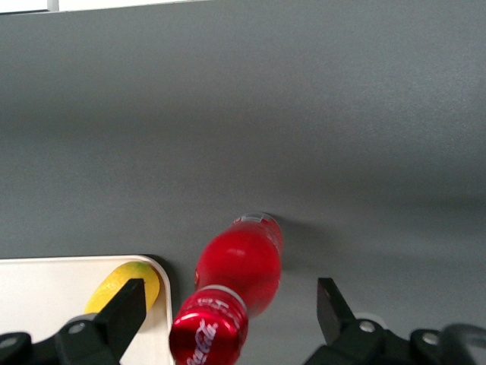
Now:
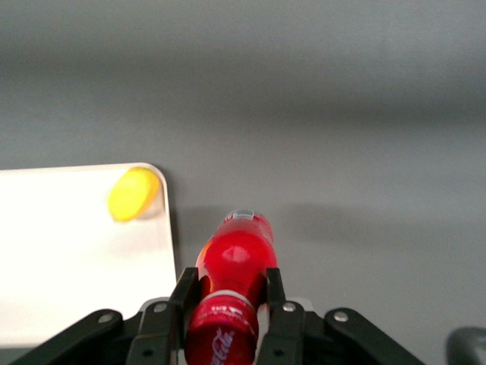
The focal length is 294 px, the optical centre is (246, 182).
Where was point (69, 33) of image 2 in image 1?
[56, 86]
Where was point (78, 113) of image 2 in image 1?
[61, 186]
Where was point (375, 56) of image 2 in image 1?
[470, 104]
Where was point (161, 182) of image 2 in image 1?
[161, 281]
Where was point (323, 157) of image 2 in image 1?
[397, 247]
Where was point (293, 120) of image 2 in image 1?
[351, 195]
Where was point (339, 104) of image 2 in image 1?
[419, 172]
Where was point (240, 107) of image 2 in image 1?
[275, 178]
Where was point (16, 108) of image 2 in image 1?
out of view
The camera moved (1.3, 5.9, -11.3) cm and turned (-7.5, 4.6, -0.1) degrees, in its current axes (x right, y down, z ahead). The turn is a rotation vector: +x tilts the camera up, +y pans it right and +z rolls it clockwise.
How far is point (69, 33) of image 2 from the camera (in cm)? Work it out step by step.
In image 1: (56, 86)
Lens distortion: small
With the camera's turn undone = (56, 86) rotated by (7.5, -4.6, 0.1) degrees = (9, 33)
Parallax in x = 9 − 69 = -60 px
Pixels from centre = 9 − 246 = -237 px
Depth = (focal length × move right − pixels from centre × move ahead) / parallax = (294 × 1.3 − (-237) × (-11.3)) / (-60) = (382.2 − 2678.1) / (-60) = -2295.9 / (-60) = 38.3 cm
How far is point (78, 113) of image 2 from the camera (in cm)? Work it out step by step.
In image 1: (61, 186)
Lens distortion: small
With the camera's turn undone = (61, 186) rotated by (7.5, -4.6, 0.1) degrees = (25, 146)
Parallax in x = 25 − 78 = -53 px
Pixels from centre = 25 − 246 = -221 px
Depth = (focal length × move right − pixels from centre × move ahead) / parallax = (294 × 1.3 − (-221) × (-11.3)) / (-53) = (382.2 − 2497.3) / (-53) = -2115.1 / (-53) = 39.9 cm
